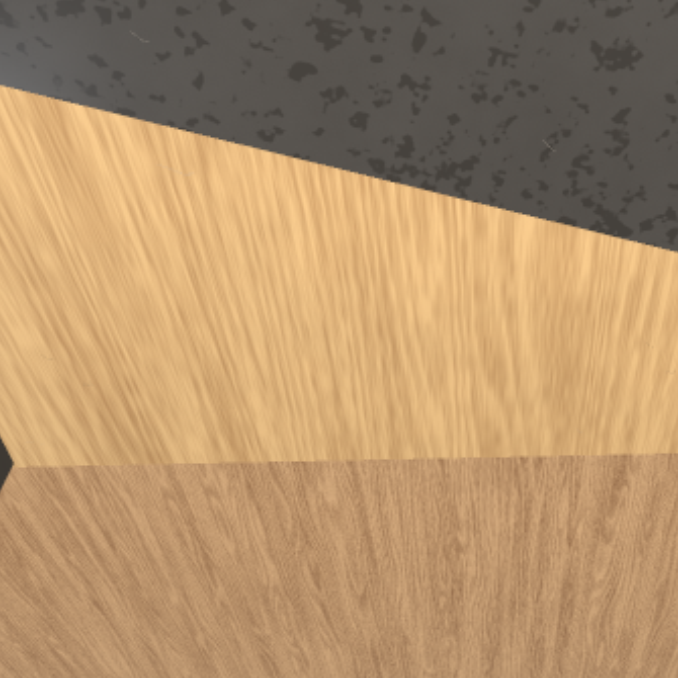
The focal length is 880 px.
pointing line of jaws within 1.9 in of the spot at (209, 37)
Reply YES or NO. NO
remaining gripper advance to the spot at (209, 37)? approx. 25.6 cm
